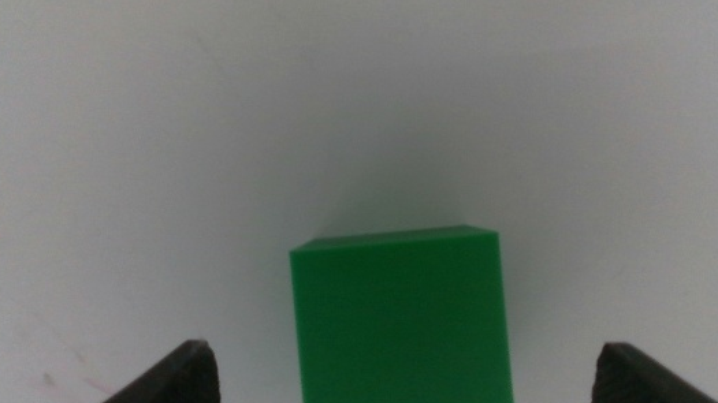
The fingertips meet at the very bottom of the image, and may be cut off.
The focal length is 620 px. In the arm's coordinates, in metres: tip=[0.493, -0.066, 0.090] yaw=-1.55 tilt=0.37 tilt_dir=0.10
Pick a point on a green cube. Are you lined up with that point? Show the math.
Green cube: at (408, 391)
Going straight down, the gripper lands at: (405, 355)
Gap right in the image ~ 0.001 m
Gap up in the image ~ -0.009 m
Image right, in the arm's axes = (cos(yaw), sin(yaw)) = (cos(-1.55), sin(-1.55)) = (0.021, -1.000)
Image up, in the arm's axes = (-sin(yaw), cos(yaw)) = (1.000, 0.021)
Move = gap right * image right + gap up * image up = 0.001 * (0.021, -1.000) + (-0.009) * (1.000, 0.021) = (-0.009, -0.001) m
Goal = tip + move = (0.493, -0.066) + (-0.009, -0.001) = (0.484, -0.067) m
Length of the move = sqrt((-0.009)**2 + (-0.001)**2) = 0.009 m
Lined up (within 0.02 m)? 0.009 < 0.02, so yes
